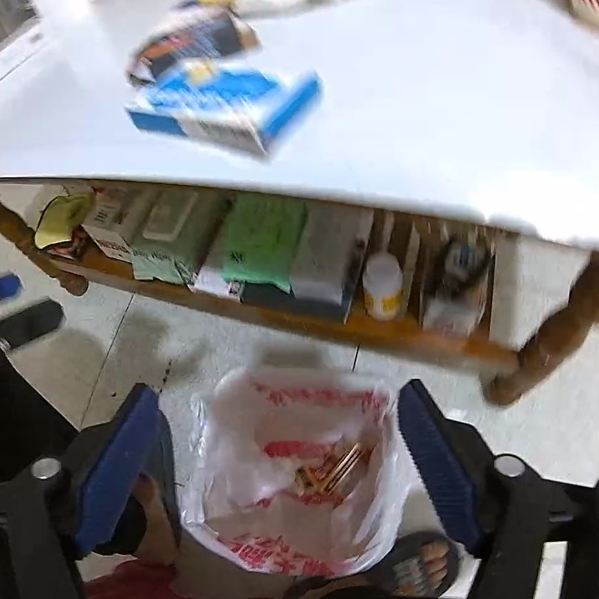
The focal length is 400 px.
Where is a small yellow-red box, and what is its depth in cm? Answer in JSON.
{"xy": [334, 470], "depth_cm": 53.0}
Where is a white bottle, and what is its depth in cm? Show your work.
Pixel: (382, 286)
Edge pixels: (362, 285), (402, 285)
Size in the image = 402 - 362 = 40 px
Physical size: about 4.8 cm
Distance = focal length * physical size / size in the image = 400 * 4.8 / 40 = 48.0 cm
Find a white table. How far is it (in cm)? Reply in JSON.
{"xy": [444, 98], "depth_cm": 20.0}
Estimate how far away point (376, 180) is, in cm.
18.3
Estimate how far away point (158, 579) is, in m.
0.449
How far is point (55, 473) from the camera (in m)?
0.068
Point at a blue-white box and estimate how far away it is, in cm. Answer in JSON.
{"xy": [227, 107], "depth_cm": 19.2}
